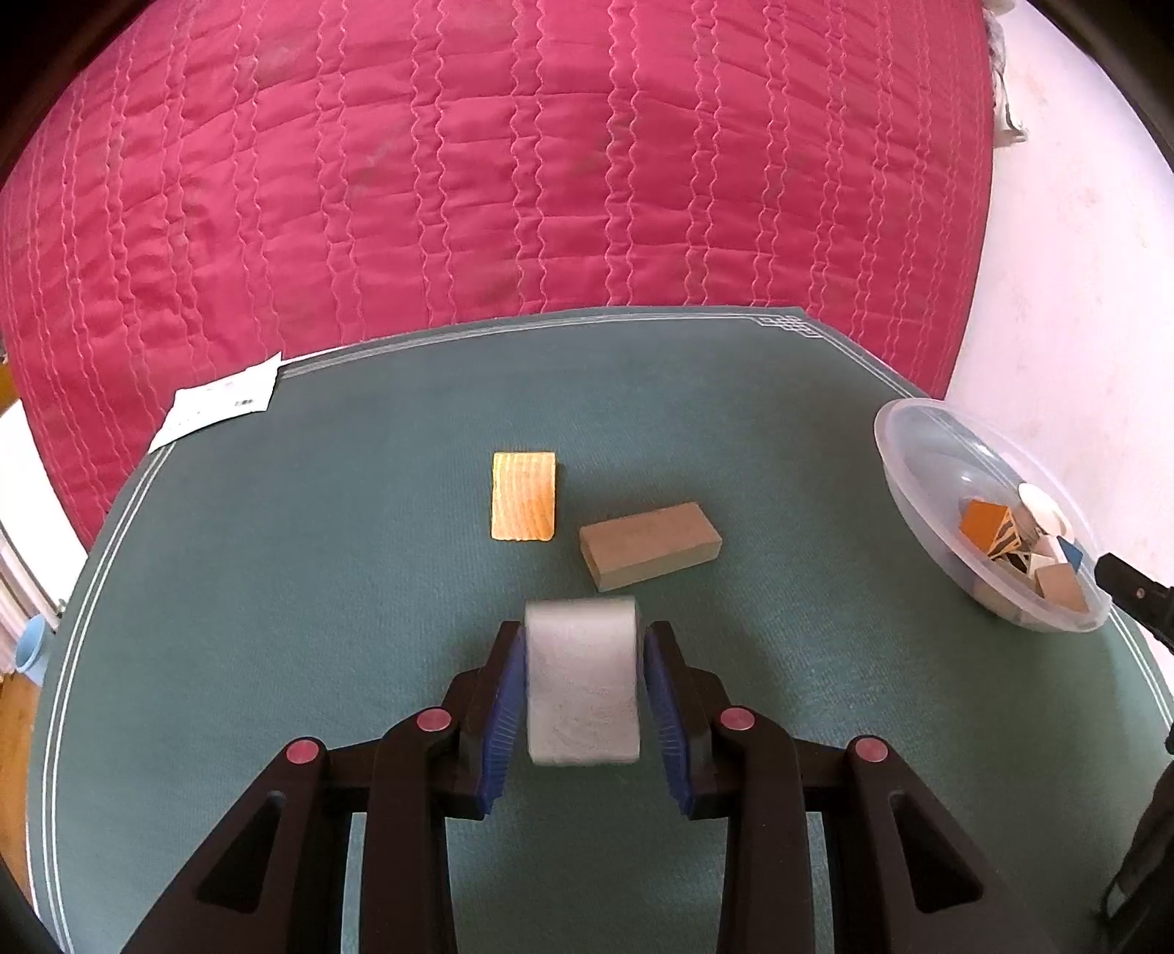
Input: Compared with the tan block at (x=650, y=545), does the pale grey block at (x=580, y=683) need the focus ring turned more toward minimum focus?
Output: yes
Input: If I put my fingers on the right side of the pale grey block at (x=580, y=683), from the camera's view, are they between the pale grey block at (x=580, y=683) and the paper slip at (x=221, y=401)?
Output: no
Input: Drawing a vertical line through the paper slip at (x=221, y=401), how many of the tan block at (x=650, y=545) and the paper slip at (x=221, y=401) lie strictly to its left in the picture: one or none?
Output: none
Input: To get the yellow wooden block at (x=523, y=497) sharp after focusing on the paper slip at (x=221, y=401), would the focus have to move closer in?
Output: yes
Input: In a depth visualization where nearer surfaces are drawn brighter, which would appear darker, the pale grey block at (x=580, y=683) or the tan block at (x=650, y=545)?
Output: the tan block
